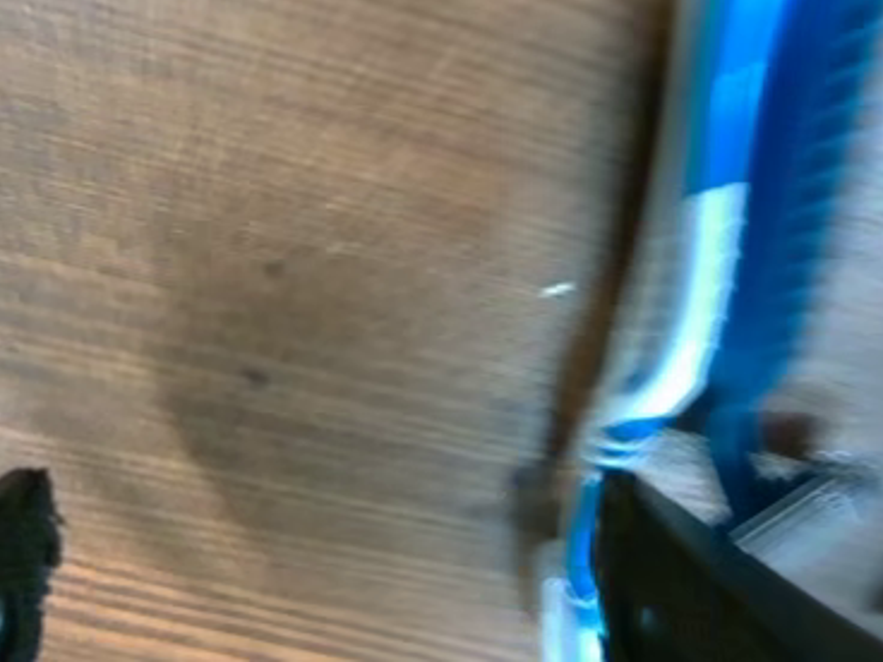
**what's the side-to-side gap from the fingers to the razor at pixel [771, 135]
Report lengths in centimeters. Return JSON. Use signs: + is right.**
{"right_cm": 5.6}

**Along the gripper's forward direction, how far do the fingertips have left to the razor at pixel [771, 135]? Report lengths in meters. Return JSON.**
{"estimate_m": 0.021}

